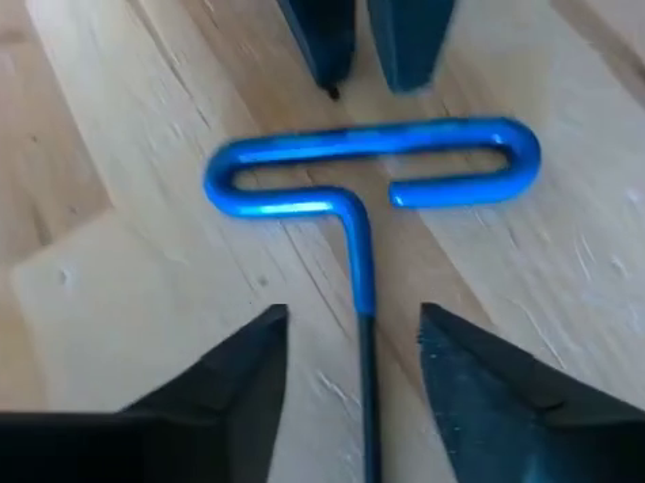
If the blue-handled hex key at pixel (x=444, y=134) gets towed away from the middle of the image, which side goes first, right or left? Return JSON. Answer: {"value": "right"}
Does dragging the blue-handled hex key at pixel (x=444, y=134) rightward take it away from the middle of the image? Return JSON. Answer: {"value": "yes"}
